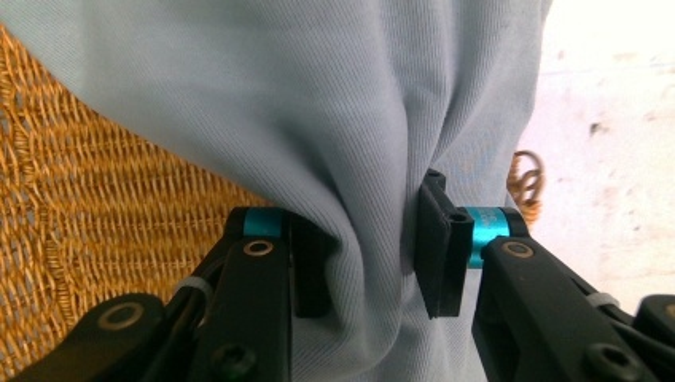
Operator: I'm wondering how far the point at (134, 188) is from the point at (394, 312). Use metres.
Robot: About 0.218 metres, straight-line.
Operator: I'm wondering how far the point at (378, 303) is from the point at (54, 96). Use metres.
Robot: About 0.261 metres, straight-line.
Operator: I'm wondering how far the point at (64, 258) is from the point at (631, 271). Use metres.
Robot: About 0.433 metres, straight-line.
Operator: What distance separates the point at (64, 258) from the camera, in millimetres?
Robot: I'd say 252 millimetres.
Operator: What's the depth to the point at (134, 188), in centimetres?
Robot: The depth is 24.4 centimetres.
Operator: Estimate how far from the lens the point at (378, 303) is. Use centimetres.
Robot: Approximately 9.8 centimetres.
